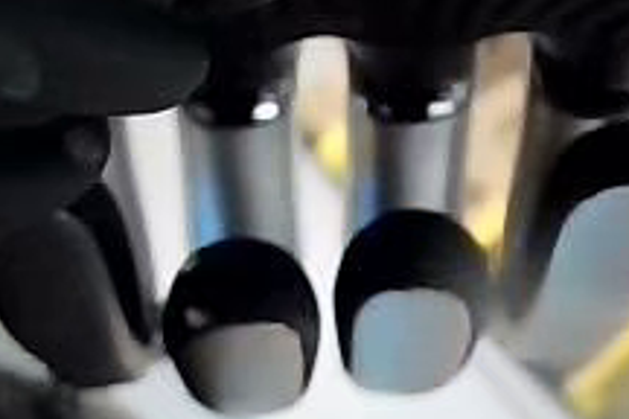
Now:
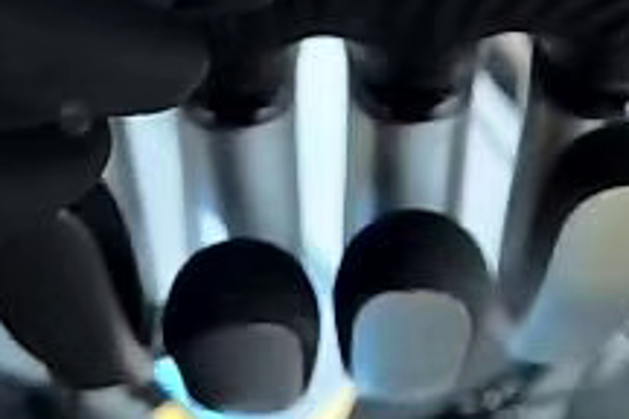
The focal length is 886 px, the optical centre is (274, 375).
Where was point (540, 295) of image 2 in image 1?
on the gripper
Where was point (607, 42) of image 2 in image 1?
on the gripper
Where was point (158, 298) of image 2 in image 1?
on the gripper
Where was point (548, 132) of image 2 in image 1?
on the gripper
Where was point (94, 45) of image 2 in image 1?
on the gripper
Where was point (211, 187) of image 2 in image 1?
on the gripper
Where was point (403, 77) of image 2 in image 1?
on the gripper
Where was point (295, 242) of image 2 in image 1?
on the gripper
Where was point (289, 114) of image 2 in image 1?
on the gripper
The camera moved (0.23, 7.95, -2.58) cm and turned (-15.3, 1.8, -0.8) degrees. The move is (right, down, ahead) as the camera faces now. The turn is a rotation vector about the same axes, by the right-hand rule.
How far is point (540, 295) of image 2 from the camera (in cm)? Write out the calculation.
Match in image 1: it moves with the camera, so can't triangulate
Depth ≈ 11.4 cm
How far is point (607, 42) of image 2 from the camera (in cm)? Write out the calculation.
Match in image 1: it moves with the camera, so can't triangulate
Depth ≈ 9.0 cm
